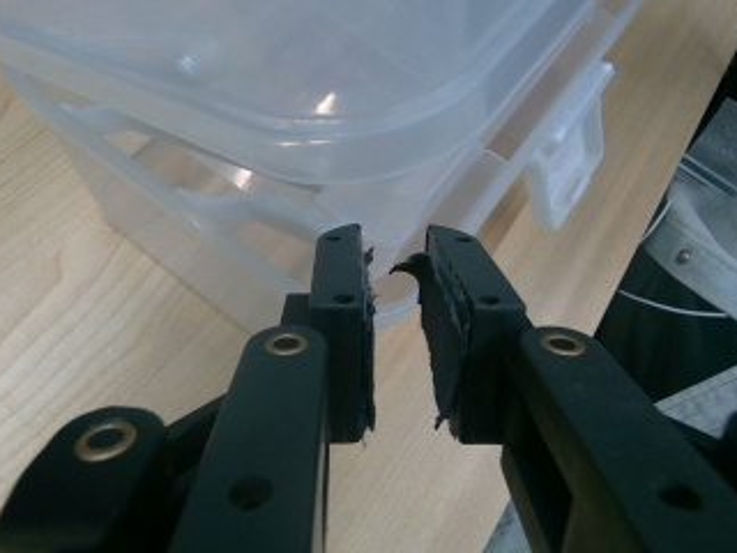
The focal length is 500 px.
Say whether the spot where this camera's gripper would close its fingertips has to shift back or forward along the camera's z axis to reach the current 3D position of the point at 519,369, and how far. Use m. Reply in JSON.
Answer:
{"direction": "back", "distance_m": 0.033}

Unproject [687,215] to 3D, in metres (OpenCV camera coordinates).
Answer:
(0.224, -0.043, 0.355)

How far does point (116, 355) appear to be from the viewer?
240 mm

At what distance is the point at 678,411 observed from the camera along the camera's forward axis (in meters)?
0.262

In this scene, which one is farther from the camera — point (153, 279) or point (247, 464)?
point (153, 279)

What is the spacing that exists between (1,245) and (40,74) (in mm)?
124

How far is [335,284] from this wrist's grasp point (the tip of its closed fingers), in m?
0.020

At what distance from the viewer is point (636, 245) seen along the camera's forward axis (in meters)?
0.327

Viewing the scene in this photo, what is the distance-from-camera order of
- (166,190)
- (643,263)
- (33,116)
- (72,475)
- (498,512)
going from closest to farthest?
(72,475)
(166,190)
(498,512)
(33,116)
(643,263)

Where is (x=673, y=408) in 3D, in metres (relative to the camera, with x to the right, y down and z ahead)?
(0.160, 0.070, 0.264)

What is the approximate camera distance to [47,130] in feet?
0.926

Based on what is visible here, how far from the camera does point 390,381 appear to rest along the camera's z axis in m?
0.260

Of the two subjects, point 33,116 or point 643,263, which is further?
point 643,263

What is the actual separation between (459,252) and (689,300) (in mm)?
272

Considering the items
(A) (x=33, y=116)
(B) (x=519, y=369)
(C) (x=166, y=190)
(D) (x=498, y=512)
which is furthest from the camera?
(A) (x=33, y=116)

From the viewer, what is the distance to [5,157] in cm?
27.1

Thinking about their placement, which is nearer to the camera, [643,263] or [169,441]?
[169,441]

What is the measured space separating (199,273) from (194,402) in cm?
6.2

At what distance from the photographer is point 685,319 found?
11.83 inches

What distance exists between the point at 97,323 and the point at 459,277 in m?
0.216

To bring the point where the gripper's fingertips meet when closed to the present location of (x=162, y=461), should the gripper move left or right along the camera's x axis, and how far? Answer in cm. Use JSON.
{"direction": "left", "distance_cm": 2.7}

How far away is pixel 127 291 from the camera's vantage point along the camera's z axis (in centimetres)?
25.4

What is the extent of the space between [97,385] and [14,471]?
1.84 inches

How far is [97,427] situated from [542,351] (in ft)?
0.199

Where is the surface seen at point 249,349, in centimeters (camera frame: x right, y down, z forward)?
(-1.8, 1.1, 7.5)

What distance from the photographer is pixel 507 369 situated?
8.1 centimetres

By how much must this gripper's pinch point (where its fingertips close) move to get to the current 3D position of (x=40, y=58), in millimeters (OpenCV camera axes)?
(-114, -69, 58)
